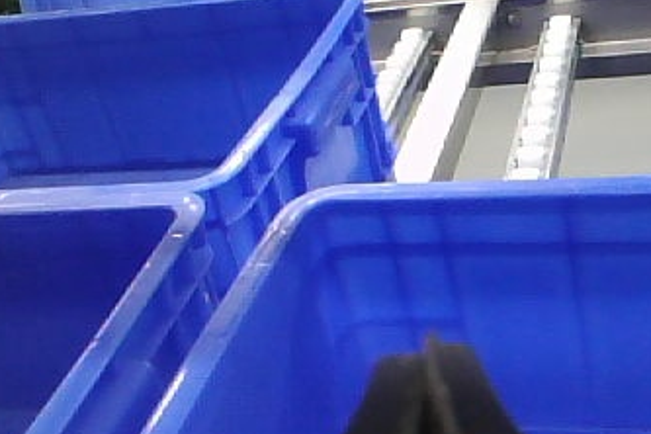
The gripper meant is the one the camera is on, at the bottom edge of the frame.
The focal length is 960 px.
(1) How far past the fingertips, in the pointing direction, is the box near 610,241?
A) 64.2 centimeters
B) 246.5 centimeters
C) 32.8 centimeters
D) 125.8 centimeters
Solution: C)
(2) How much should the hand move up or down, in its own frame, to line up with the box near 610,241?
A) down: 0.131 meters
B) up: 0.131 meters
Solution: A)
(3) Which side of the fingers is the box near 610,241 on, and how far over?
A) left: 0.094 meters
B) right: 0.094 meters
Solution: B)
